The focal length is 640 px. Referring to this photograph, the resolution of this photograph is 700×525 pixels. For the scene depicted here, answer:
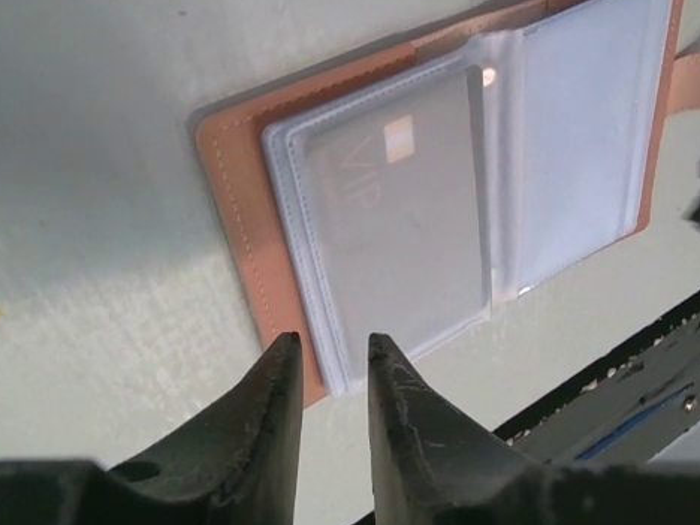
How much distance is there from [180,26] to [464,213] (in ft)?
0.34

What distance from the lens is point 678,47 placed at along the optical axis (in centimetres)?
22.5

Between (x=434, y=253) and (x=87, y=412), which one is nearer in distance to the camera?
(x=87, y=412)

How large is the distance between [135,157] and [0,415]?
0.07 meters

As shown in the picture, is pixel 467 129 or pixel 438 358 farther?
pixel 438 358

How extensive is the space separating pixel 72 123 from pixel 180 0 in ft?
0.11

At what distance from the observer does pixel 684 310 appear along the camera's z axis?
0.33m

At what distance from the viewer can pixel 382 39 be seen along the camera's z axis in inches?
6.20

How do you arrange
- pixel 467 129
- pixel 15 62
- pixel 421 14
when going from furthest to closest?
pixel 467 129 > pixel 421 14 > pixel 15 62

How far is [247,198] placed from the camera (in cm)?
15.5

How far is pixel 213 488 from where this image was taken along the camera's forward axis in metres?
0.06

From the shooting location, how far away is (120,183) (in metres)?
0.14

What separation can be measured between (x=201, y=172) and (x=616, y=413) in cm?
28.7

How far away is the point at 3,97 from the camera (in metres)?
0.12

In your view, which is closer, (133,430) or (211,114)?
(211,114)

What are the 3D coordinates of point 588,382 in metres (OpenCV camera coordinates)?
(0.117, 0.059, 0.315)

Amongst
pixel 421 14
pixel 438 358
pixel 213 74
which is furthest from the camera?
pixel 438 358

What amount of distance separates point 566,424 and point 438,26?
0.23 meters

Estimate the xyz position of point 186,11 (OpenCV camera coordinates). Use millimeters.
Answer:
(-33, -51, 130)

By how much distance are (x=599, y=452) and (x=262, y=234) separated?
0.27 metres

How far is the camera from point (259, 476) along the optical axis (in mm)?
72

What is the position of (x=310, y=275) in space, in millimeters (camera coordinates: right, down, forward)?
(-11, 4, 177)

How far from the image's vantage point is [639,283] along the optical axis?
29.3 centimetres
